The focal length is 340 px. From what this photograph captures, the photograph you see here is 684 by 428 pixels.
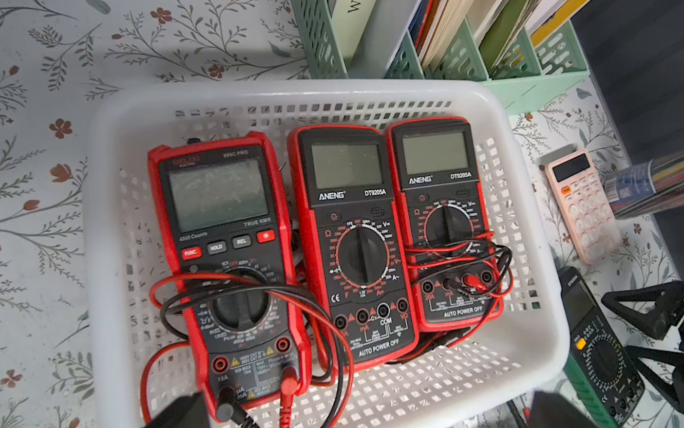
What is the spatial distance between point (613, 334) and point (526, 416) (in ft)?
0.48

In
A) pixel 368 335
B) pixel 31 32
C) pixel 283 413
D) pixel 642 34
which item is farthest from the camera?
pixel 642 34

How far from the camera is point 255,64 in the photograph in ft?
1.28

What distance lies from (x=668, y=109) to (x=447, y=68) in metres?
0.40

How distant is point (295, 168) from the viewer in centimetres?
28.1

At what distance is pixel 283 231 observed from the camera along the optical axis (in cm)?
24.0

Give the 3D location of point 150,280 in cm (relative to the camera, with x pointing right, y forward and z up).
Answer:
(-13.8, 26.0, -4.6)

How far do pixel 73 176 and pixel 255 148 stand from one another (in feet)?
0.64

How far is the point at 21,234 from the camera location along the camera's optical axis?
302mm

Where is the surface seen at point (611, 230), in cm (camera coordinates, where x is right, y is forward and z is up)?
(37.9, 46.0, -2.2)

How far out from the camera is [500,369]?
0.29 meters

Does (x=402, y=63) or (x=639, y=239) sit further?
(x=639, y=239)

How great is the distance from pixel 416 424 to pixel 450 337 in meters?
0.12

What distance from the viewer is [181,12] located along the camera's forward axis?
1.257ft

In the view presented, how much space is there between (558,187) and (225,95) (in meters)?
0.43

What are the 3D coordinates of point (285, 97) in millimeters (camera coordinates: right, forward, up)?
(-44, 279, 86)

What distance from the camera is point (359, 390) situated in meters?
0.29

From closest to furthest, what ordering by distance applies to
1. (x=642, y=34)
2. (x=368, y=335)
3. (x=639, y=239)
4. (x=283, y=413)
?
1. (x=283, y=413)
2. (x=368, y=335)
3. (x=639, y=239)
4. (x=642, y=34)

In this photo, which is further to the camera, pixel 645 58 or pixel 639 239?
pixel 645 58

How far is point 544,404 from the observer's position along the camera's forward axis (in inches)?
3.32

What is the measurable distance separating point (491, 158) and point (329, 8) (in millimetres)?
206

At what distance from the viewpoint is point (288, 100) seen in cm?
28.3

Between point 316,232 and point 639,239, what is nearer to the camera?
point 316,232
